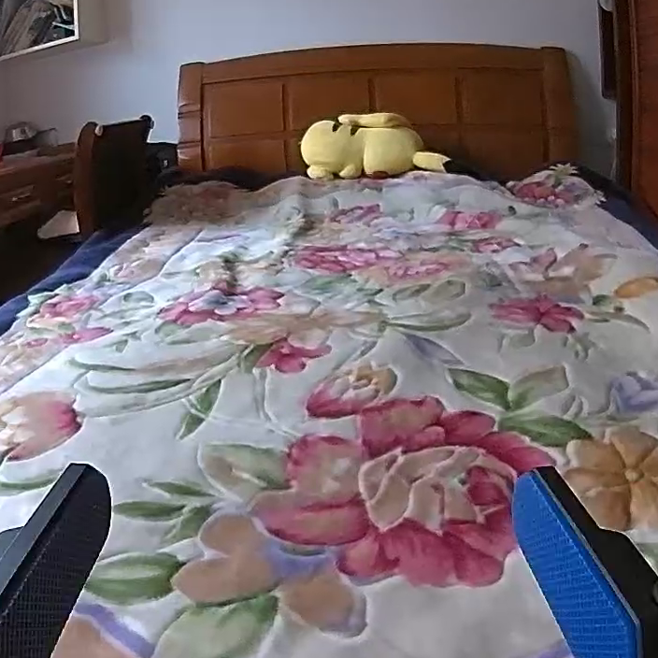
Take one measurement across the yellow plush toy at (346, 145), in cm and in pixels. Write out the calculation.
Real size ≈ 37.3 cm
Edges: (300, 149), (421, 141)
Size in pixels = √((421 - 300)² + (149 - 141)²) = 121 px
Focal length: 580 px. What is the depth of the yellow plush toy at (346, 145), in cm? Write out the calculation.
Depth = focal length · real size / size in pixels = 580 · 37.3 / 121 = 178.8 cm
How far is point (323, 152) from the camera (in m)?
1.70
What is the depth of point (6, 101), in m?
2.11
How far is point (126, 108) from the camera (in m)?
2.11
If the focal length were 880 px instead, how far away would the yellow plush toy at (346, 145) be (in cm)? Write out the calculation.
Depth = focal length · real size / size in pixels = 880 · 37.3 / 121 = 271.3 cm
